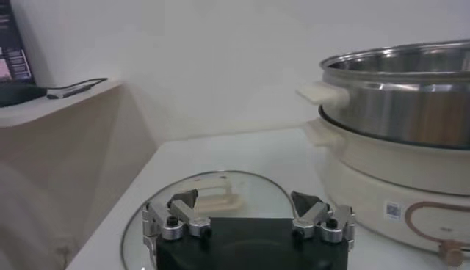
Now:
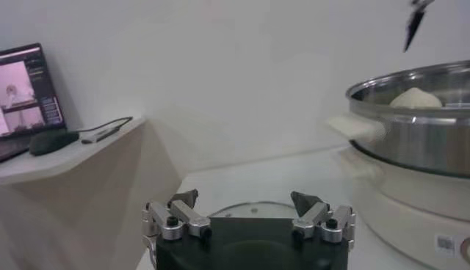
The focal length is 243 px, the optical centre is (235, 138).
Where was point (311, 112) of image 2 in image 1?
[291, 88]
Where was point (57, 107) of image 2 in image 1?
[25, 61]
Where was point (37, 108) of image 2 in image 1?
[3, 60]
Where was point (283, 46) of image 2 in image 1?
[268, 16]
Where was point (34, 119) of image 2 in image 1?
[1, 72]
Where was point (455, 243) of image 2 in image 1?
[402, 209]
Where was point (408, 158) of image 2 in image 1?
[368, 126]
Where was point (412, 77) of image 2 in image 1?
[388, 54]
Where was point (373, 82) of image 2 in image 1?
[349, 57]
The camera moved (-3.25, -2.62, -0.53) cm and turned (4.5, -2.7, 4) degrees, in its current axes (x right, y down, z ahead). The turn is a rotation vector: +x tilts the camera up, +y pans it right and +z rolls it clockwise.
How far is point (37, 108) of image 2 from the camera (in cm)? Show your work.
Match in image 1: (3, 60)
Lens distortion: small
Without the rotation = (3, 60) rotated by (-4.5, 2.7, -4) degrees = (24, 98)
Shift in x = 24 - 37 = -13 px
Pixels from centre = 24 - 235 = -211 px
Depth = (focal length * move right - pixels from centre * move ahead) / shift = (243 * (-3.25) - (-211) * (-0.53)) / (-13) = (-789.75 - 111.83) / (-13) = -901.58 / (-13) = 69.4 cm
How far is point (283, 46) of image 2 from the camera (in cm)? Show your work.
Match in image 1: (268, 16)
Lens distortion: small
Without the rotation = (268, 16) rotated by (-4.5, 2.7, -4) degrees = (271, 36)
Shift in x = 271 - 283 = -12 px
Pixels from centre = 271 - 235 = 36 px
Depth = (focal length * move right - pixels from centre * move ahead) / shift = (243 * (-3.25) - 36 * (-0.53)) / (-12) = (-789.75 - (-19.08)) / (-12) = -770.67 / (-12) = 64.2 cm
